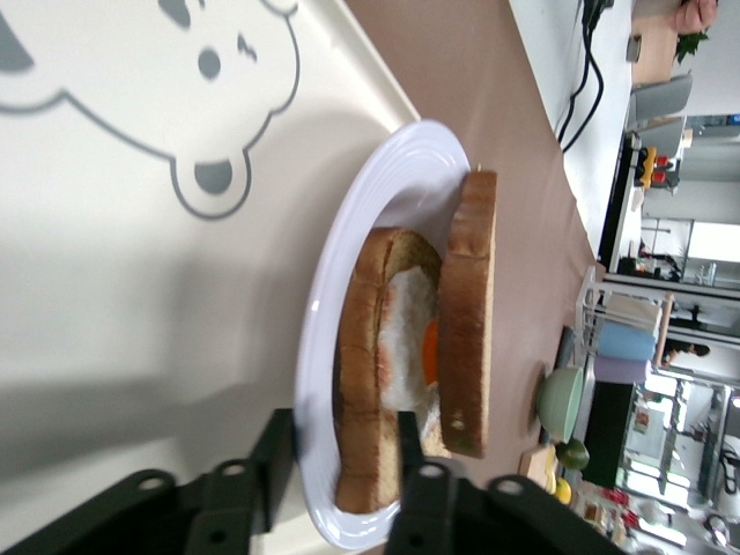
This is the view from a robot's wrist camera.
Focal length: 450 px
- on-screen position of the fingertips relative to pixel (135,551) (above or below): above
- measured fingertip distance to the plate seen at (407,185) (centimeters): 12
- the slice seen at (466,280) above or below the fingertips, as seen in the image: above
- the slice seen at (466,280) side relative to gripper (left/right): right
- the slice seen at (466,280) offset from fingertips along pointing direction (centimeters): 3
